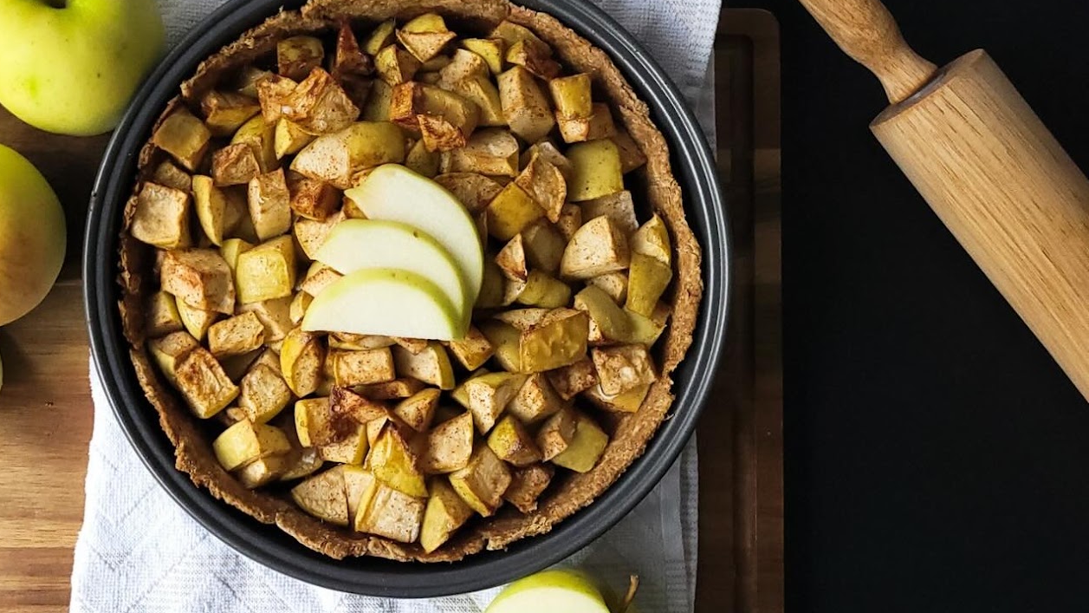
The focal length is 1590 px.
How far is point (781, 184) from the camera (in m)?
0.674
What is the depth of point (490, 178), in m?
0.600
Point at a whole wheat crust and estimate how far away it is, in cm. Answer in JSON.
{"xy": [618, 427], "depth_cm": 61.5}
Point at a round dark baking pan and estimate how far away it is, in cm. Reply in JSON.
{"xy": [682, 162], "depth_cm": 60.1}
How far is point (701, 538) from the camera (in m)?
0.652
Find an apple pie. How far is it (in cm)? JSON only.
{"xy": [457, 294], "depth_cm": 57.6}
